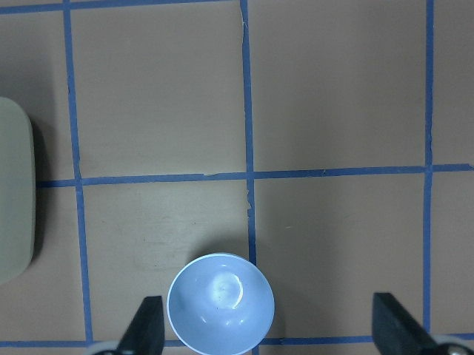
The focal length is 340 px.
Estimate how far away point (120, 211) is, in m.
0.485
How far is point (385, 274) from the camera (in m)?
0.478
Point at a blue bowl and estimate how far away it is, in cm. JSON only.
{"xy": [221, 303], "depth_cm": 49.0}
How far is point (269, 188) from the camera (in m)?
0.476
